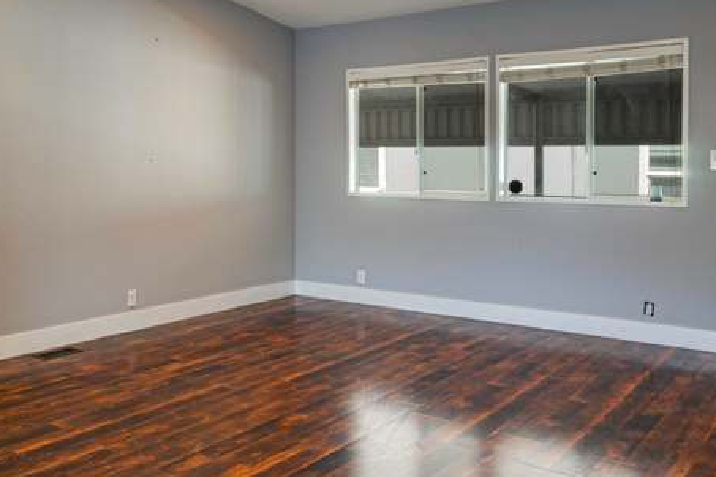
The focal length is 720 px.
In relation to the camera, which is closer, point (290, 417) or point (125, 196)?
point (290, 417)

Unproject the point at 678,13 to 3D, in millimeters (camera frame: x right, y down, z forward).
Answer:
(2049, -1510, 5116)

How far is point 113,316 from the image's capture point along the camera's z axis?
4946 mm

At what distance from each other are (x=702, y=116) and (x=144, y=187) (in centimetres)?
379

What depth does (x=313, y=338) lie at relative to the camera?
5113mm

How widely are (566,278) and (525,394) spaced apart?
1.70 meters

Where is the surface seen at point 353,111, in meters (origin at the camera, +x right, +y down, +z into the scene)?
(-0.08, -1.14, 6.43)

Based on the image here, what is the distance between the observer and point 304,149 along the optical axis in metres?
6.70

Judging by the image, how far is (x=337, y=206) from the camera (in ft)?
21.5

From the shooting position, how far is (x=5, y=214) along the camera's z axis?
4.14m

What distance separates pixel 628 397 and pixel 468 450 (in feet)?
4.25

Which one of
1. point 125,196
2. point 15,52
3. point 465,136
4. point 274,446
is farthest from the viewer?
point 465,136

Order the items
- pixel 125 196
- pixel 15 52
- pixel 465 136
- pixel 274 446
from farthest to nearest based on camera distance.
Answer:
pixel 465 136, pixel 125 196, pixel 15 52, pixel 274 446

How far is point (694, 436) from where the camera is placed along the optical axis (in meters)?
3.64

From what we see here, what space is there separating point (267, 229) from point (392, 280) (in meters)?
1.17

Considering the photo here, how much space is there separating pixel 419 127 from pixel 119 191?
2555mm

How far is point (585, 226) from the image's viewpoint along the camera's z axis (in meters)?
5.52

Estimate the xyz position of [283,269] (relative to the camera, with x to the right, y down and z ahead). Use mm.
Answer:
(-728, 270, 6686)

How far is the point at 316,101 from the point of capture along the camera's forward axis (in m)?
6.58

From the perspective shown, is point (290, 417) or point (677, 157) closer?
point (290, 417)

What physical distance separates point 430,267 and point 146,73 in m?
2.76

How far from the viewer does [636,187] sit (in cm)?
537

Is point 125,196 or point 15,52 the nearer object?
point 15,52
